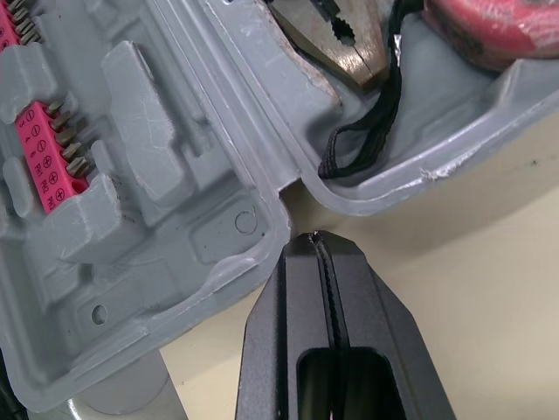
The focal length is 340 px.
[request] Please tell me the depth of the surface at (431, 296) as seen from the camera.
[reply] 9.8cm
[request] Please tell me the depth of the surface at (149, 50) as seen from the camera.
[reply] 12.6cm
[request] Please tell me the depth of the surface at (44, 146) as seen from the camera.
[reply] 13.4cm
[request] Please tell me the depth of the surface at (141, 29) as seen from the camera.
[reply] 12.9cm
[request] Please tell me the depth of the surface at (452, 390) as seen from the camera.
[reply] 9.3cm
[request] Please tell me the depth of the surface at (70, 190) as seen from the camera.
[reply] 12.7cm
